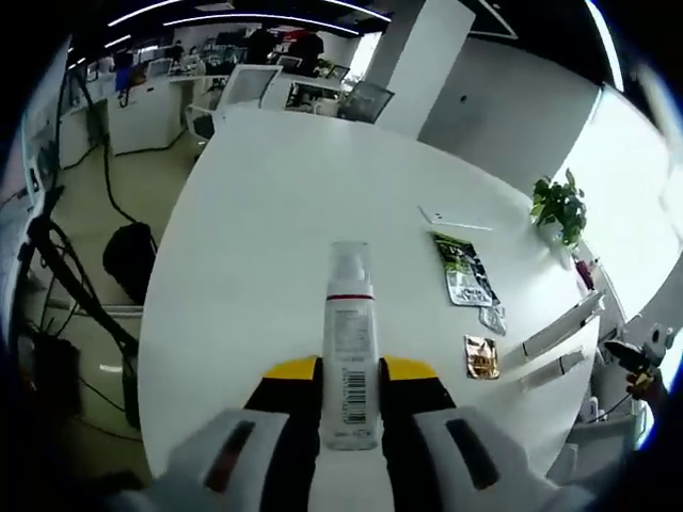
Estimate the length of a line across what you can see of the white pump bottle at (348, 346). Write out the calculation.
Physical span ≈ 2.6 cm
Edges: (323, 346), (377, 346)
Span in the image = 377 − 323 = 54 px
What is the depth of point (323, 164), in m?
0.447
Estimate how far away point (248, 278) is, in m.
0.227
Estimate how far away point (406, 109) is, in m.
2.273
